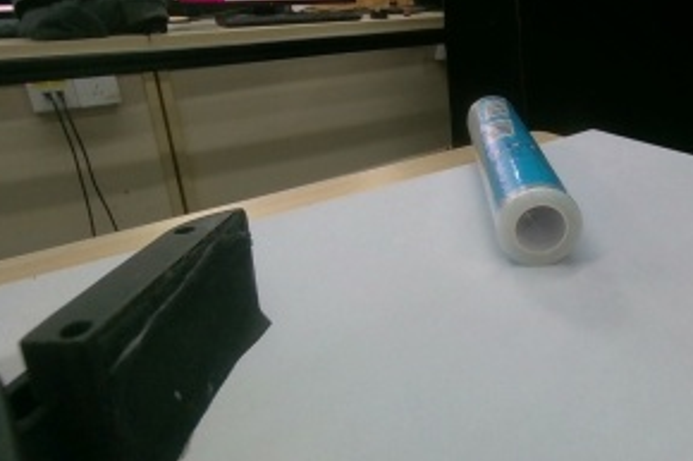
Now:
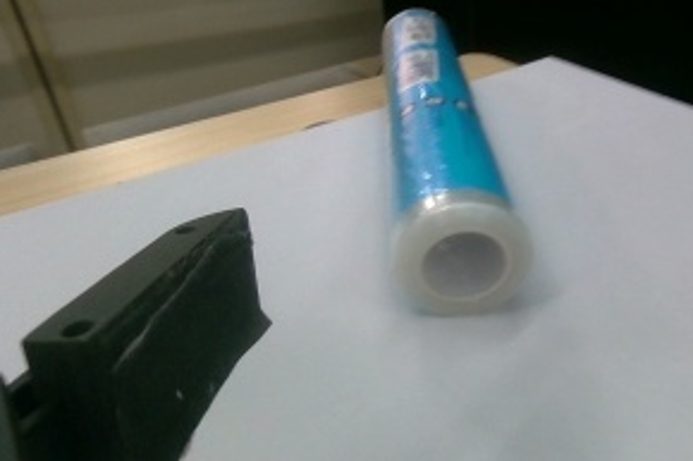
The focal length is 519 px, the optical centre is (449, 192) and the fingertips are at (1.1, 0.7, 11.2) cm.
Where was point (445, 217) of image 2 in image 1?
[527, 196]
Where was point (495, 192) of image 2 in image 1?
[557, 185]
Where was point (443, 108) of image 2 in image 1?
[520, 148]
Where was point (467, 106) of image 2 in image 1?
[536, 148]
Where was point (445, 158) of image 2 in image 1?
[524, 171]
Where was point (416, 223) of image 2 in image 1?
[509, 203]
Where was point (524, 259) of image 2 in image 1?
[577, 225]
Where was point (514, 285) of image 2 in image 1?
[571, 244]
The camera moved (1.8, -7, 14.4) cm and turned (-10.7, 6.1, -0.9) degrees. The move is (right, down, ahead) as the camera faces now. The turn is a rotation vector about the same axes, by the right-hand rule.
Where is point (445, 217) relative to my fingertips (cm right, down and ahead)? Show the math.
Match in image 1: (527, 196)
Lens distortion: small
Without the rotation = (527, 196) rotated by (10.7, -6.1, 0.9) degrees = (473, 99)
Shift in y = 99 - 217 = -118 px
Pixels from centre = 99 - 192 = -93 px
Depth = (focal length × move down - pixels from centre × move ahead) / shift = (519 × (-7) - (-93) × 14.4) / (-118) = (-3633 - (-1339.2)) / (-118) = -2293.8 / (-118) = 19.4 cm
Right of the camera = (x - centre x) × depth / focal length = (445 - 449) × 19.4 / 519 = -0.1 cm
Down from the camera = (y - centre y) × depth / focal length = (217 - 192) × 19.4 / 519 = 0.9 cm
From the fingertips = (right, down, depth) - fingertips = (-0.1, 0.9, 19.4) - (1.1, 0.7, 11.2) = (-1.2, 0.2, 8.2) cm
Between the fingers? no
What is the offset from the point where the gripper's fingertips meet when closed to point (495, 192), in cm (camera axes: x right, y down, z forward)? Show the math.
Match in image 1: (557, 185)
Lens distortion: small
Without the rotation = (557, 185) rotated by (10.7, -6.1, 0.9) degrees = (503, 89)
Shift in y = 89 - 192 = -103 px
Pixels from centre = 89 - 192 = -103 px
Depth = (focal length × move down - pixels from centre × move ahead) / shift = (519 × (-7) - (-103) × 14.4) / (-103) = (-3633 - (-1483.2)) / (-103) = -2149.8 / (-103) = 20.9 cm
Right of the camera = (x - centre x) × depth / focal length = (495 - 449) × 20.9 / 519 = 1.9 cm
Down from the camera = (y - centre y) × depth / focal length = (192 - 192) × 20.9 / 519 = 0.0 cm
From the fingertips = (right, down, depth) - fingertips = (1.9, 0.0, 20.9) - (1.1, 0.7, 11.2) = (0.8, -0.7, 9.7) cm
Between the fingers? no
